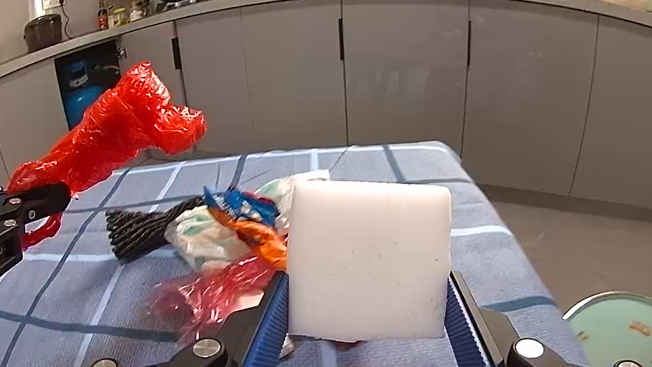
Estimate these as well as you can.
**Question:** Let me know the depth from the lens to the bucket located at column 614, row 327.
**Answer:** From where the picture was taken, the bucket located at column 614, row 327 is about 37.3 centimeters away.

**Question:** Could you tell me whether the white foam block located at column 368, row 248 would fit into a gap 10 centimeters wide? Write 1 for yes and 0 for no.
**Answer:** 1

